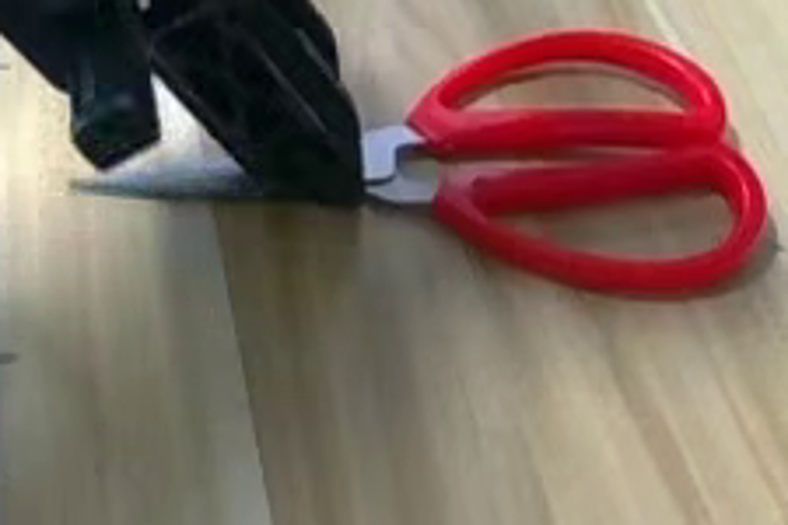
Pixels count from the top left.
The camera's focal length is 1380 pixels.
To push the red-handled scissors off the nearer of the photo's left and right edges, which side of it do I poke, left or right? Left.
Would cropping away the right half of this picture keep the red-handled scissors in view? No.
